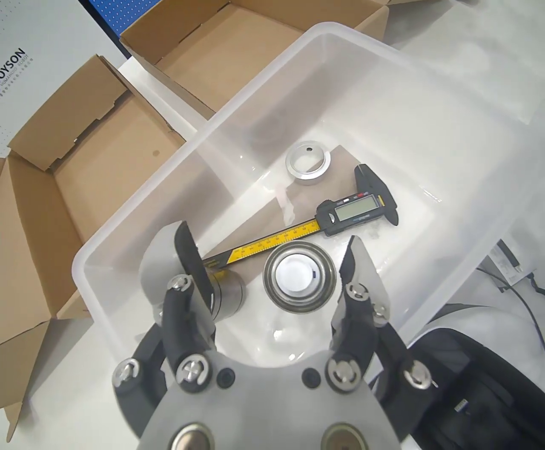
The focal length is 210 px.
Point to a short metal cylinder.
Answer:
(228, 293)

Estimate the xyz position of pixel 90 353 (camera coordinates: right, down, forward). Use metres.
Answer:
(-0.225, 0.150, 0.238)

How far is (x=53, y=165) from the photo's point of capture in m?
0.33

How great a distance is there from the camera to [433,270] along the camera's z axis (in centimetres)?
18.6

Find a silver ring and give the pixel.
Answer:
(307, 162)

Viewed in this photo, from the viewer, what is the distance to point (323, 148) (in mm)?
223

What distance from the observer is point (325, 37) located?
16.1cm

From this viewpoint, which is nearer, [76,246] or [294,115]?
[294,115]

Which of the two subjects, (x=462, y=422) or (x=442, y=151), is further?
(x=462, y=422)

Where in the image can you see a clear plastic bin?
(149,190)

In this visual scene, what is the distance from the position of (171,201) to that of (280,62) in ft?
0.48

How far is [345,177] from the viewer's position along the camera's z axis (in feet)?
0.74

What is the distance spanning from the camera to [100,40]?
1463mm

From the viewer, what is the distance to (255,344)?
0.668 feet

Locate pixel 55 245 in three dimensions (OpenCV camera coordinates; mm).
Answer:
(-272, 14, 242)

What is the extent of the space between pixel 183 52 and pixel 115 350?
1.476 feet

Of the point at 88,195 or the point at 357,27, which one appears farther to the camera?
the point at 88,195

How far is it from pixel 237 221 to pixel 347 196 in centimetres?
12.6

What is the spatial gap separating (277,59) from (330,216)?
0.14 metres

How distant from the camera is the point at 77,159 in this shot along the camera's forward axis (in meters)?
0.33
